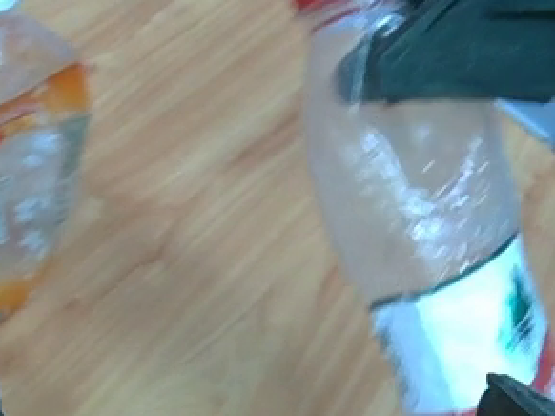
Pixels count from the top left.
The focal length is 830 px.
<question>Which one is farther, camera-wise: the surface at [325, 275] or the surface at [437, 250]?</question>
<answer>The surface at [325, 275]</answer>
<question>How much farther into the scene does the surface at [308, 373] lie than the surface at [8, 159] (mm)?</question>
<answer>116 millimetres</answer>
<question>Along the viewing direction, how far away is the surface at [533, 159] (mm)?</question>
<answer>679 millimetres</answer>
